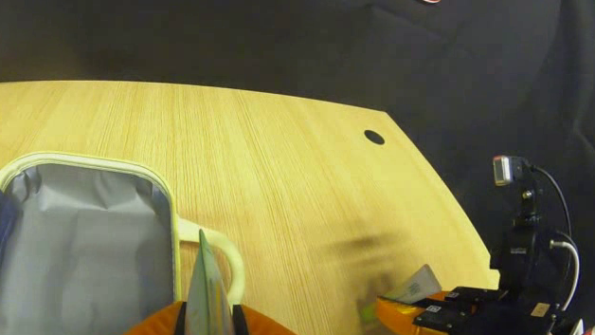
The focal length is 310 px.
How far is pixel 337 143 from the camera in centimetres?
68.2

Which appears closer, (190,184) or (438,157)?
(190,184)

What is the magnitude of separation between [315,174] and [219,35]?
358 mm

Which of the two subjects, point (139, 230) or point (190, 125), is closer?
point (139, 230)

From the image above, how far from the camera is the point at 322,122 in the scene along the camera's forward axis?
73.4 cm

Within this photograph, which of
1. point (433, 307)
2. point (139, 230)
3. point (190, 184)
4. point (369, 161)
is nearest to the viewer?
point (433, 307)

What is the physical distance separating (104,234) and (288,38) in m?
0.54

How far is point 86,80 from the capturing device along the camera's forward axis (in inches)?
21.08

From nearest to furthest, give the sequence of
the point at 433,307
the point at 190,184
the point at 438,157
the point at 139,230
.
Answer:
the point at 433,307 < the point at 139,230 < the point at 190,184 < the point at 438,157

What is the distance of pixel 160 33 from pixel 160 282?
19.66 inches

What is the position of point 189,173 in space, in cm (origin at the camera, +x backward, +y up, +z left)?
(-45.4, -1.0, 17.0)

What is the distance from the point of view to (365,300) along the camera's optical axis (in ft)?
1.27

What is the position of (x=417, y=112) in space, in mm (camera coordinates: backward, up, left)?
(-933, 200, -403)

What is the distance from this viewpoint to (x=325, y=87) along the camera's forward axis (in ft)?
2.45

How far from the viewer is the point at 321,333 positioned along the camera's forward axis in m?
0.33

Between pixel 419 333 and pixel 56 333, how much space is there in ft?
1.20

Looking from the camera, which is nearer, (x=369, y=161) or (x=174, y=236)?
(x=174, y=236)

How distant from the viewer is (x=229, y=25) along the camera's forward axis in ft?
1.72

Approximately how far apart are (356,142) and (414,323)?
0.52m

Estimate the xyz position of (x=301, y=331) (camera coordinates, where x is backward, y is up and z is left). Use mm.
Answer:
(-318, -221, -18)

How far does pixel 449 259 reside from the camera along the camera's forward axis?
0.52 metres

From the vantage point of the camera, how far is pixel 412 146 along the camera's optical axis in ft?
2.73

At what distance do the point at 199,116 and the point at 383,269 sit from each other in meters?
0.47
